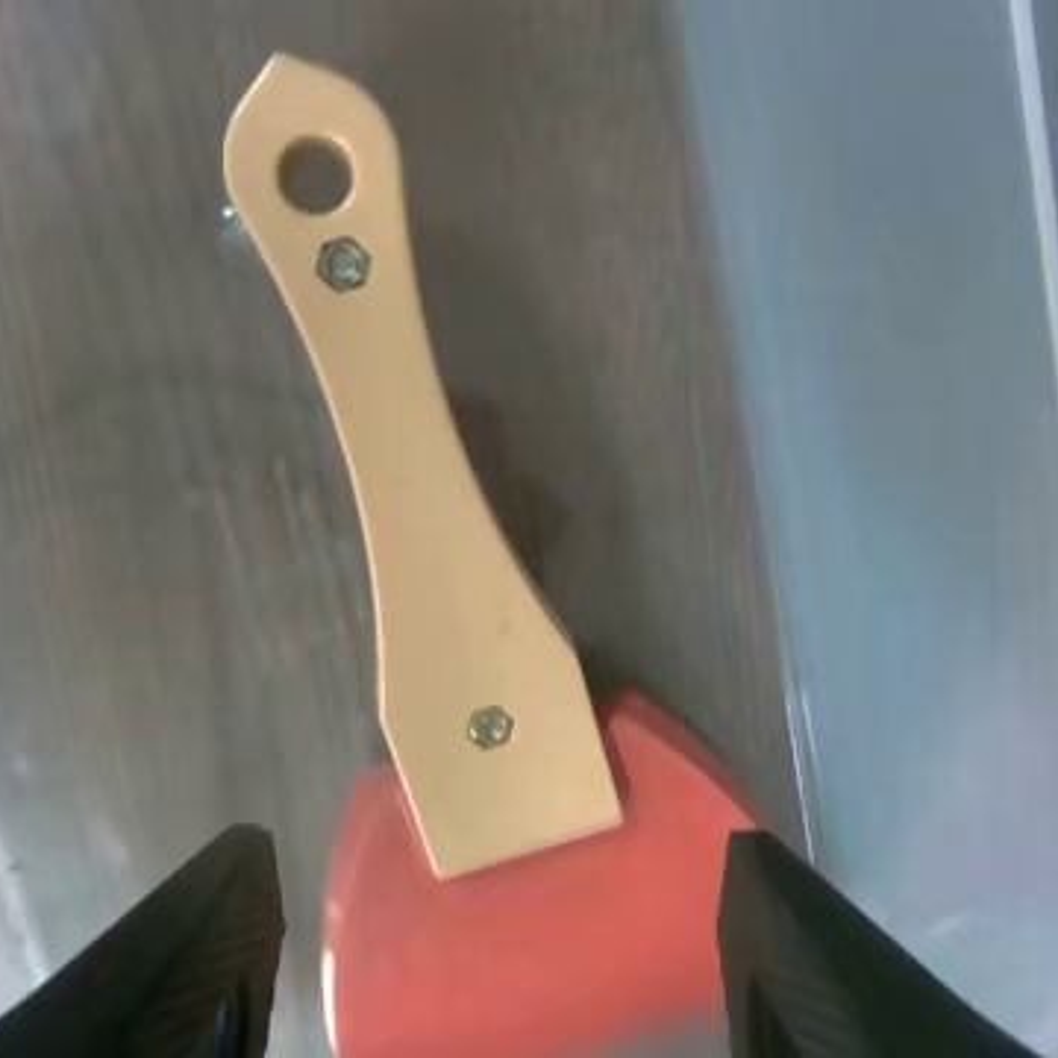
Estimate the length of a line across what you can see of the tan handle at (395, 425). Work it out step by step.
Physical span ≈ 12.9 cm
Edges: (279, 56), (529, 850)
Apparent span = √((529 - 279)² + (850 - 56)²) = 832 px
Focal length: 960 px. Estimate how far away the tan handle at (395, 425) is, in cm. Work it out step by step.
Depth = focal length × physical span / apparent span = 960 × 12.9 / 832 = 14.9 cm
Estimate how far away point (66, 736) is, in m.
0.185
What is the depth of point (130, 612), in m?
0.182
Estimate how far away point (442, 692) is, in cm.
15.4
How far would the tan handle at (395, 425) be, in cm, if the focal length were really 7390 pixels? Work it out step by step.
Depth = focal length × physical span / apparent span = 7390 × 12.9 / 832 = 114.6 cm
